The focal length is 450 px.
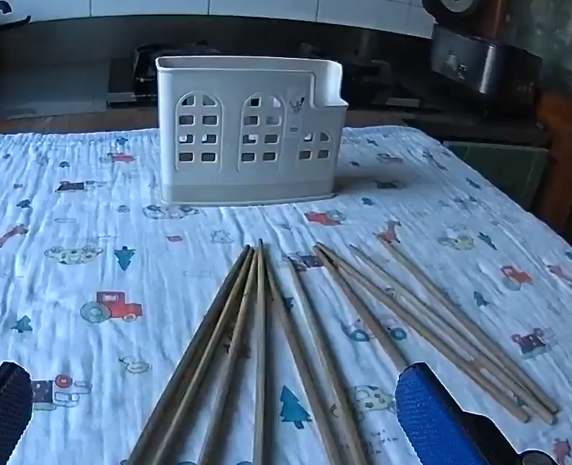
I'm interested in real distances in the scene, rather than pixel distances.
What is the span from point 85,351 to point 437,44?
1.21 meters

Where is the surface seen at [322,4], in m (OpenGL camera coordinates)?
(0.130, 0.685, -1.243)

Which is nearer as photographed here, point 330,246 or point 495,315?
point 495,315

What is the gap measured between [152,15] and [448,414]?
124.3cm

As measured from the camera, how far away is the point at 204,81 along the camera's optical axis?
1.286 feet

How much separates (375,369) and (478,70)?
1.02m

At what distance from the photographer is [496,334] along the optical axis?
34.5 centimetres

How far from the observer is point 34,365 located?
254mm

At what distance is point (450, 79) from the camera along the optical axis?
1.14 metres

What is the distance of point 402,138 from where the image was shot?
736 millimetres

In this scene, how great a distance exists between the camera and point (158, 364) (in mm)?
277

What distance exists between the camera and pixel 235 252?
392 mm

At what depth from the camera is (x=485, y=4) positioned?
1.24 m

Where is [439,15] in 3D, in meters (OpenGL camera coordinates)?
(0.477, 0.636, -1.182)

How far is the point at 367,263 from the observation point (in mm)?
401

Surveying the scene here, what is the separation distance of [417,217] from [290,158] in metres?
0.16

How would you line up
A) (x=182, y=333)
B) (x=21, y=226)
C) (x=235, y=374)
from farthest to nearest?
(x=21, y=226) > (x=182, y=333) > (x=235, y=374)

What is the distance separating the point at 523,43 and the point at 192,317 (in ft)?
4.65

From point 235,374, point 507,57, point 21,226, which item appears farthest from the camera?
point 507,57

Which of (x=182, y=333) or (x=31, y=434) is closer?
(x=31, y=434)

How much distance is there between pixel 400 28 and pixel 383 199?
107.9cm

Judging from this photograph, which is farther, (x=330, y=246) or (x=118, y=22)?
(x=118, y=22)

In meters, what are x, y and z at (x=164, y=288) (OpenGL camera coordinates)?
(-0.093, -0.044, -0.340)
